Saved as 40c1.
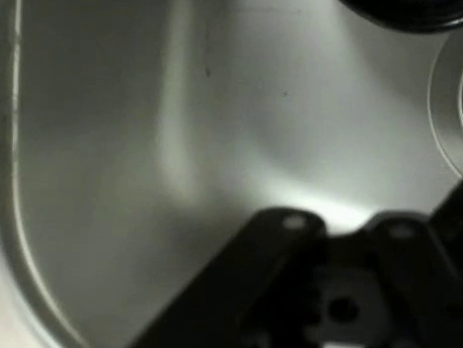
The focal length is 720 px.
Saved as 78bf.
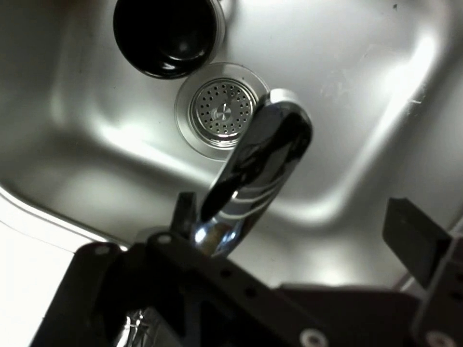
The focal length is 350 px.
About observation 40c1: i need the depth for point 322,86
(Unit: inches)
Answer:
14.8 in.
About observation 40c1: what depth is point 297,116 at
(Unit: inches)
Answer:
15.1 in.
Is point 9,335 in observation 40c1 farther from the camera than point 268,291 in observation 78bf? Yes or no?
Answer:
Yes.
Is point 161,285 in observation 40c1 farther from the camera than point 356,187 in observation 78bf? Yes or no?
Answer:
No.
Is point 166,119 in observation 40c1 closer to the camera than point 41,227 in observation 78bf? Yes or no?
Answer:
No.
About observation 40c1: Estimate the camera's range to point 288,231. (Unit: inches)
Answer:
4.9 in.
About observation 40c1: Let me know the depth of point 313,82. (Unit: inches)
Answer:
14.8 in.
